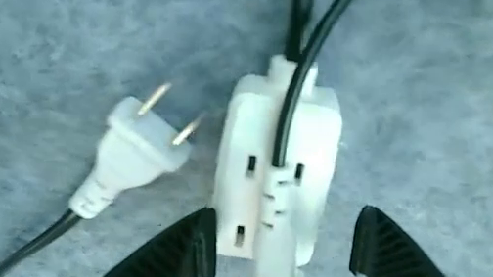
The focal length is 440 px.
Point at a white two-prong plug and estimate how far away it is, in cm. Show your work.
Location: (137, 147)
Edge pixels: (108, 117), (146, 184)
Span in the image = sqrt((146 - 108)**2 + (184 - 117)**2) = 77 px
True span ~ 2.4 cm
Depth = focal length * true span / span in the image = 440 * 2.4 / 77 = 13.7 cm
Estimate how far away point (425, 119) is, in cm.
13.0
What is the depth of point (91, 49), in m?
0.126
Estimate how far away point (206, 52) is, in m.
0.125
